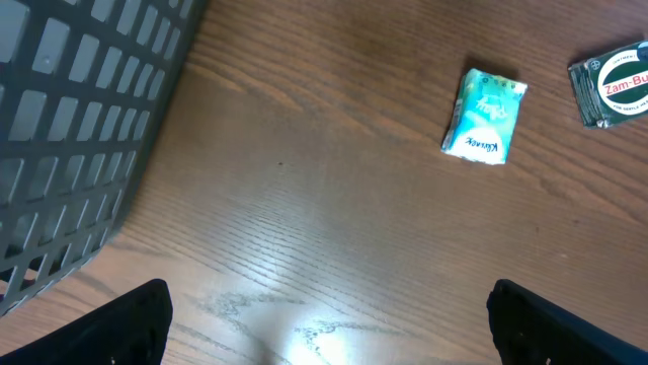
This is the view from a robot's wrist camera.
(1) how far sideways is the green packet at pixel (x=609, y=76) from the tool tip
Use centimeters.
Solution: 24.7 cm to the right.
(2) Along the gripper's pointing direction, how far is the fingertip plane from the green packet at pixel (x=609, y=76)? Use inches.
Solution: Roughly 8.9 in ahead of the tips.
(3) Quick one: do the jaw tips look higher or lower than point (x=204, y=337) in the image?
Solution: In the image, the jaw tips appear higher than point (x=204, y=337).
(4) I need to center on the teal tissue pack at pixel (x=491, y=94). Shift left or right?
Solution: That's right.
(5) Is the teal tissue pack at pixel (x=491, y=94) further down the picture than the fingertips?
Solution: No.
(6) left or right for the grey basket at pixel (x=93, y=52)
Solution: Left, I think.
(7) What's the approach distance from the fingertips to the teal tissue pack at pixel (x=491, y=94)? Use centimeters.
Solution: Approx. 21.6 cm.
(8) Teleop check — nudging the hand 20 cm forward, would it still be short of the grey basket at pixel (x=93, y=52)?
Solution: no
